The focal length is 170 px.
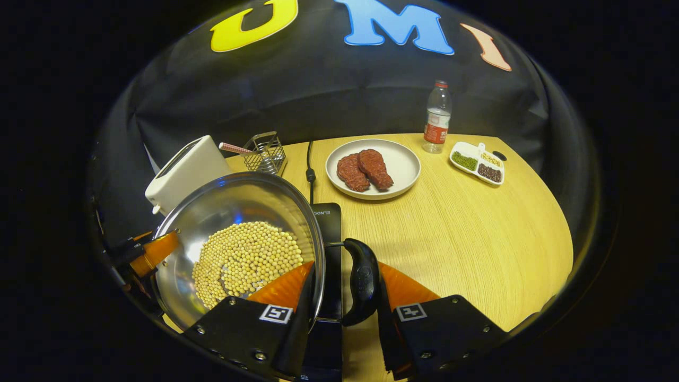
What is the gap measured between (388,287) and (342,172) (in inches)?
11.73

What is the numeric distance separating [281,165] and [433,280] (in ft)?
1.386

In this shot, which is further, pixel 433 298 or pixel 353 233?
pixel 353 233

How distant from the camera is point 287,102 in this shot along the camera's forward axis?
0.417 meters

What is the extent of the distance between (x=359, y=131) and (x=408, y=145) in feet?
0.539

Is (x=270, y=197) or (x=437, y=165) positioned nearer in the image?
(x=270, y=197)

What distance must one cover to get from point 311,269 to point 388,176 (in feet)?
0.906

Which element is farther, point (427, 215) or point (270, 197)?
point (427, 215)

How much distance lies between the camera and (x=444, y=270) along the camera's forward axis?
0.659 ft

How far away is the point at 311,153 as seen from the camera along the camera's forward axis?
477 mm

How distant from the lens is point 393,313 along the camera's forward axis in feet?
0.201

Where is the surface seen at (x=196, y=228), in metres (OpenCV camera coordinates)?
(-0.228, 0.060, 0.193)

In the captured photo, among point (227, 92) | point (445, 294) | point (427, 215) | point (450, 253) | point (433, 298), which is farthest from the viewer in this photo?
point (227, 92)

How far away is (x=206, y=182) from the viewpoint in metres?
0.279

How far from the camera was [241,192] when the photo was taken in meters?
0.211

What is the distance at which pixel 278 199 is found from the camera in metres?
0.195

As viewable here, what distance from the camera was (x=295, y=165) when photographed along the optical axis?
0.433 m

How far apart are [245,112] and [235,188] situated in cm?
35.8

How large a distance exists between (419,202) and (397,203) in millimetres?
47

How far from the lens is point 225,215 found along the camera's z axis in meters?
0.217

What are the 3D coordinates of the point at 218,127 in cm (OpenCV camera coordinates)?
(-38.7, -24.4, 39.7)

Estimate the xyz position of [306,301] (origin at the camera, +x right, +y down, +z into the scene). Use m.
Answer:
(-0.019, 0.070, 0.080)

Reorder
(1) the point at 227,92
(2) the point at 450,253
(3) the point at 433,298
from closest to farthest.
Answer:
(3) the point at 433,298, (2) the point at 450,253, (1) the point at 227,92
